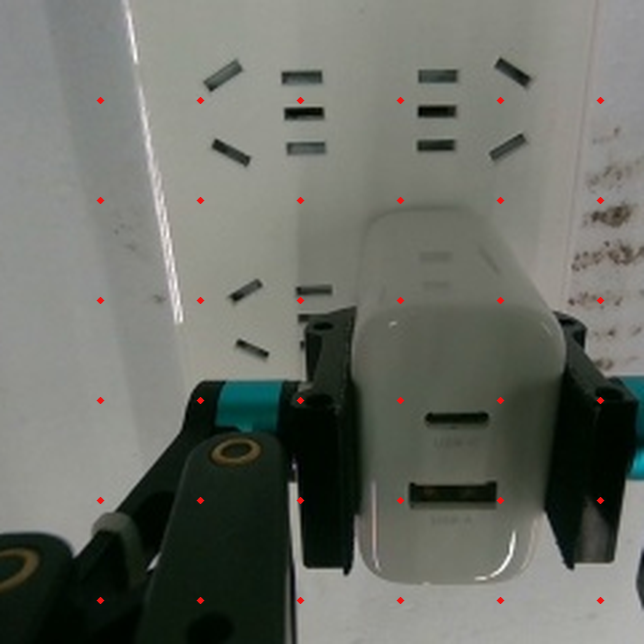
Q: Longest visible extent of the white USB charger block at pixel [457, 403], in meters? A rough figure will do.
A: ~0.07 metres
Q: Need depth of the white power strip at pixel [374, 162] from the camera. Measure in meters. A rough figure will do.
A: ~0.11 metres
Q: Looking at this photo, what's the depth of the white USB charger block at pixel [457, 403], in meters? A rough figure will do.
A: ~0.08 metres
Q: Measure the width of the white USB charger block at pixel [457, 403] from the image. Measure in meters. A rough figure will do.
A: ~0.03 metres
